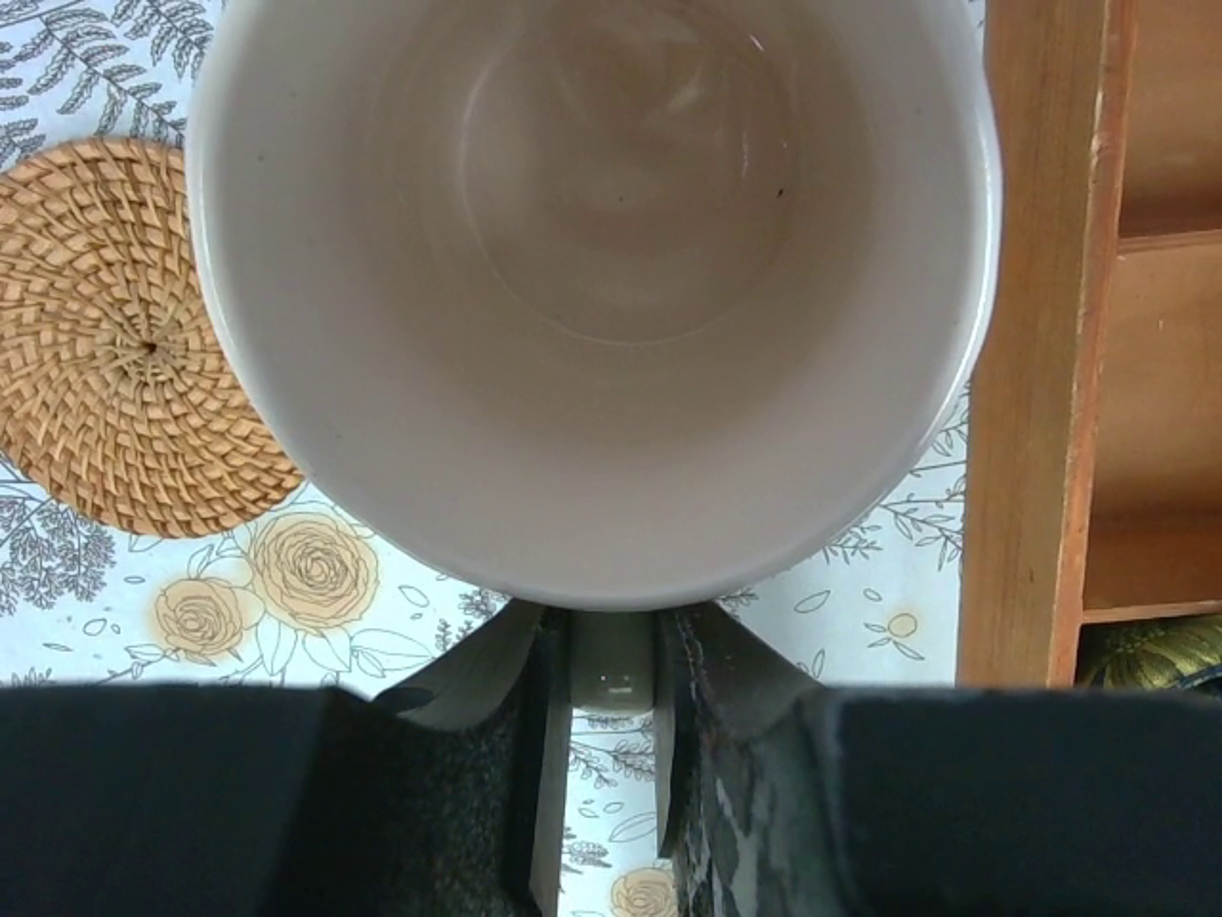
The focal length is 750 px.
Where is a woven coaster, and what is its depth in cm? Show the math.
Location: (115, 344)
Edges: (36, 155), (178, 537)
Apparent span = √((178 - 36)² + (537 - 155)²) = 408 px
True span ≈ 10.5 cm
Distance from the camera = focal length · true span / apparent span = 750 · 10.5 / 408 = 19.3 cm
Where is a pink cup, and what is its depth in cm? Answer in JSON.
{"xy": [594, 287], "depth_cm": 15.1}
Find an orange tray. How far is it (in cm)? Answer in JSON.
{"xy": [1032, 344], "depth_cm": 17.4}
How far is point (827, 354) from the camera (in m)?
0.108
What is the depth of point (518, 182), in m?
0.144
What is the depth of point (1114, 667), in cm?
17.4
